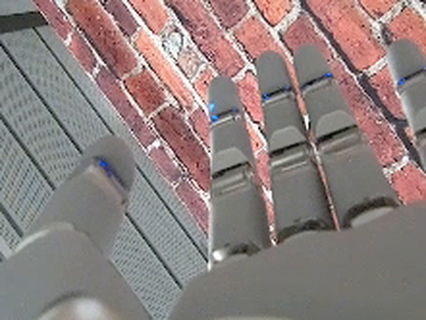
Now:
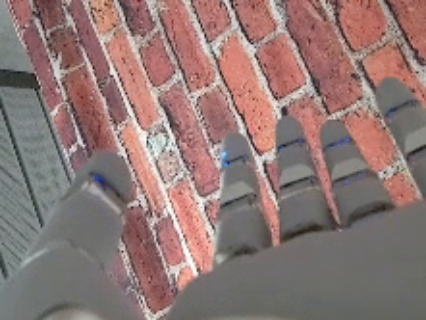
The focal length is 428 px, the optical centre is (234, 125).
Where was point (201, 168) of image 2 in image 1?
[220, 55]
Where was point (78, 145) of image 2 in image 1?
[99, 66]
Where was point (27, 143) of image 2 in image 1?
[47, 82]
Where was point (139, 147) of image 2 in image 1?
[157, 52]
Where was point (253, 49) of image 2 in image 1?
out of view
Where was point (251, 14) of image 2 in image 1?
out of view
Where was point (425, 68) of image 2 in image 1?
out of view
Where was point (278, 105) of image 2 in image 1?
out of view
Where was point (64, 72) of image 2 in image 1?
out of view
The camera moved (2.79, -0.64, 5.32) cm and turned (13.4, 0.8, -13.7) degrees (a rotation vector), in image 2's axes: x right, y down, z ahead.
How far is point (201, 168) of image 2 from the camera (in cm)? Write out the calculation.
Same point in image 1: (220, 55)
Lens distortion: small, but non-square pixels can throw off triangulation
Depth: about 75.0 cm
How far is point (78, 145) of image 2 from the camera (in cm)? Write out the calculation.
Same point in image 1: (99, 66)
Lens distortion: small, but non-square pixels can throw off triangulation
Depth: about 87.1 cm
